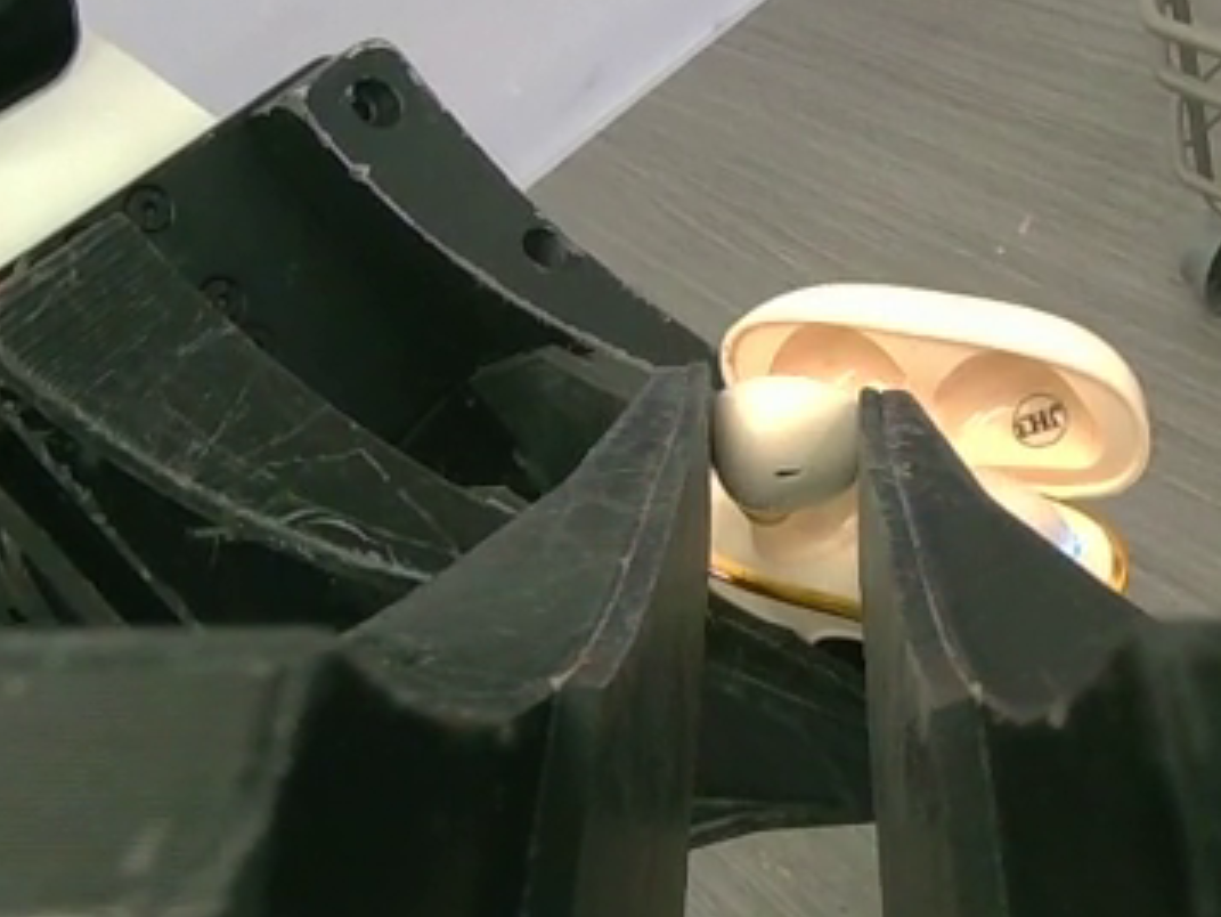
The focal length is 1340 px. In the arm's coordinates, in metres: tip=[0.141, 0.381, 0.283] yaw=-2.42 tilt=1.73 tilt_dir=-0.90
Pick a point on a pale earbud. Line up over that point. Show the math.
Pale earbud: at (781, 429)
Spot straight below the gripper: (780, 426)
Error right in the image ≈ 0.002 m
Error up in the image ≈ -0.004 m
Image right, in the arm's axes = (cos(yaw), sin(yaw)) = (cos(-2.42), sin(-2.42)) = (-0.751, -0.661)
Image up, in the arm's axes = (-sin(yaw), cos(yaw)) = (0.661, -0.751)
Move = error right × image right + error up × image up = 0.002 × (-0.751, -0.661) + (-0.004) × (0.661, -0.751) = (-0.004, 0.002) m
New position = tip + move = (0.141, 0.381) + (-0.004, 0.002) = (0.137, 0.383) m
Distance to move = √((-0.004)² + 0.002²) = 0.004 m
Lined up before moving (within 0.02 m)? 0.004 < 0.02, so yes
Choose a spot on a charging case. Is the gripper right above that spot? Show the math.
Charging case: at (1041, 405)
Spot straight below the gripper: (780, 426)
Error right in the image ≈ 0.028 m
Error up in the image ≈ 0.007 m
Image right, in the arm's axes = (cos(yaw), sin(yaw)) = (cos(-2.42), sin(-2.42)) = (-0.751, -0.661)
Image up, in the arm's axes = (-sin(yaw), cos(yaw)) = (0.661, -0.751)
Move = error right × image right + error up × image up = 0.028 × (-0.751, -0.661) + 0.007 × (0.661, -0.751) = (-0.016, -0.024) m
New position = tip + move = (0.141, 0.381) + (-0.016, -0.024) = (0.125, 0.357) m
Distance to move = √((-0.016)² + (-0.024)²) = 0.029 m
Lined up (within 0.02 m)? 0.029 ≥ 0.02, so no
